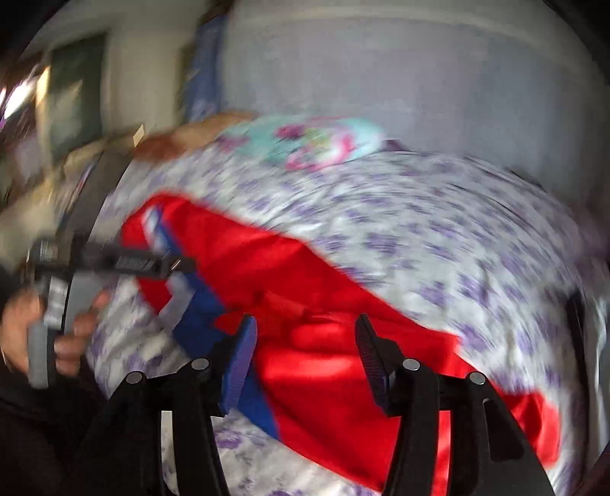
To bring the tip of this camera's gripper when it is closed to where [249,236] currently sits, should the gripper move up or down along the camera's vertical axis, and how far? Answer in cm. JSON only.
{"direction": "up", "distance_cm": 6.6}

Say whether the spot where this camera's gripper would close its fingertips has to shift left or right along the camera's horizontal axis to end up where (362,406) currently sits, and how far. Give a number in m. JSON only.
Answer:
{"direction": "right", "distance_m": 0.038}

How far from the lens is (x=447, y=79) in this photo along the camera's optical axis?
0.51 m

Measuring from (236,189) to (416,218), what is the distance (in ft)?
1.22

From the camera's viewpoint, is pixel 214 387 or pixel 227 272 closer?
pixel 214 387

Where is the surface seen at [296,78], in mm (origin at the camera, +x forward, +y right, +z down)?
(809, -46, -791)

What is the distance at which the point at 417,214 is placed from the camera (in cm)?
44.8

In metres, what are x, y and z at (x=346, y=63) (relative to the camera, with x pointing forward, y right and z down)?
(0.674, 0.157, -0.763)

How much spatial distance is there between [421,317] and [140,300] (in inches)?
12.47

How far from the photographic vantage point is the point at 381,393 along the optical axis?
0.228 ft

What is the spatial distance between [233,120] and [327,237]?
0.84 meters

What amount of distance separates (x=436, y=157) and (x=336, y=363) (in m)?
0.76

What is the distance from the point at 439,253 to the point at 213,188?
45.7 cm

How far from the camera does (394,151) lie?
2.522 ft

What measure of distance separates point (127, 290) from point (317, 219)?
0.31 meters

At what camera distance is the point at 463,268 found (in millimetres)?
310

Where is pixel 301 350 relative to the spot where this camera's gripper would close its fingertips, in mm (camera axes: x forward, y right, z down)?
(37, -5, 32)

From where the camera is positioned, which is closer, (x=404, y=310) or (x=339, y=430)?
(x=339, y=430)

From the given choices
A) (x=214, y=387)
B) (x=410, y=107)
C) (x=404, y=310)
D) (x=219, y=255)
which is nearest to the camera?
(x=214, y=387)

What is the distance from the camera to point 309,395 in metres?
0.14

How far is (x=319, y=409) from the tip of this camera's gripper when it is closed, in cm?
6.6

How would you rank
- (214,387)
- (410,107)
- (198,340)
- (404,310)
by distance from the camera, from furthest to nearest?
(410,107) → (404,310) → (198,340) → (214,387)

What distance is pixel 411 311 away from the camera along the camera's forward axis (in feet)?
0.79

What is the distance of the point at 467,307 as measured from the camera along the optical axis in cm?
24.6

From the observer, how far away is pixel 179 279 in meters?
0.25

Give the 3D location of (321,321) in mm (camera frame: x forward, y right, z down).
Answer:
(197, 13, 53)

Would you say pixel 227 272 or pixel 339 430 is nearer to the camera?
pixel 339 430
